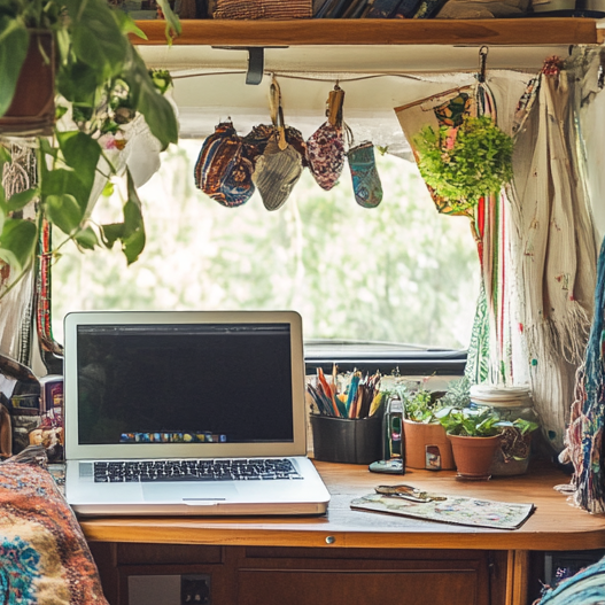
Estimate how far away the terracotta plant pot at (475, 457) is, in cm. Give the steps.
Endpoints: (449, 439), (501, 439)
True size ≈ 11.3 cm
Size in pixels = 501 - 449 = 52 px
Focal length ≈ 1210 px
Depth = focal length × true size / size in pixels = 1210 × 11.3 / 52 = 262.9 cm
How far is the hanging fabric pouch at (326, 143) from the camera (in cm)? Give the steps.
Endpoints: (330, 91), (330, 189)
True size ≈ 22.9 cm
Size in pixels = 189 - 91 = 98 px
Depth = focal length × true size / size in pixels = 1210 × 22.9 / 98 = 282.7 cm
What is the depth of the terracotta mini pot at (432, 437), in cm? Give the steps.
Endpoints: (424, 423), (424, 469)
True size ≈ 10.6 cm
Size in pixels = 469 - 423 = 46 px
Depth = focal length × true size / size in pixels = 1210 × 10.6 / 46 = 278.8 cm
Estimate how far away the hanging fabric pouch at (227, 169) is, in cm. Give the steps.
Endpoints: (228, 120), (228, 207)
True size ≈ 20.1 cm
Size in pixels = 207 - 120 = 87 px
Depth = focal length × true size / size in pixels = 1210 × 20.1 / 87 = 279.6 cm
